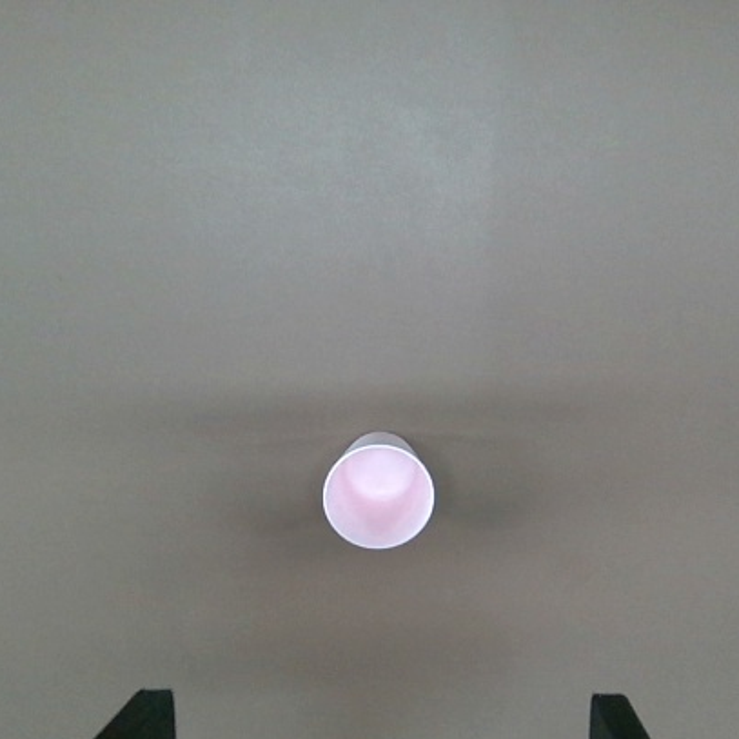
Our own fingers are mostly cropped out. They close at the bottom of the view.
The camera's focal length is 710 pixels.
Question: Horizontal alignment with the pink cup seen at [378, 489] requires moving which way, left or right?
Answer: left

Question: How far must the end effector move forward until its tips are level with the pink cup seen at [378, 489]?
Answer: approximately 15.4 inches

